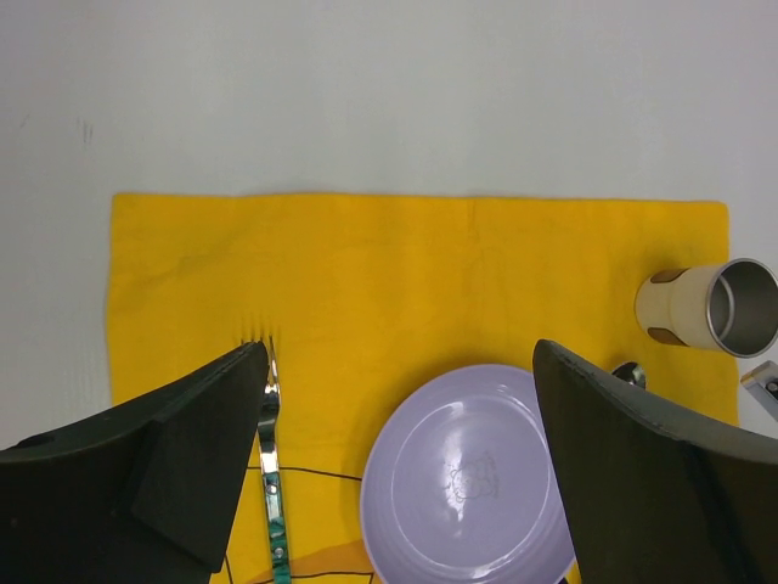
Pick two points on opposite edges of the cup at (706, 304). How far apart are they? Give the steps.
Physical span ~ 6.5 cm
Endpoints: (706, 265), (706, 348)
Apparent span = 348 - 265 = 83 px
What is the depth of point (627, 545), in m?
0.087
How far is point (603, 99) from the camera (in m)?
0.432
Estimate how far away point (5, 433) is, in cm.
30.8
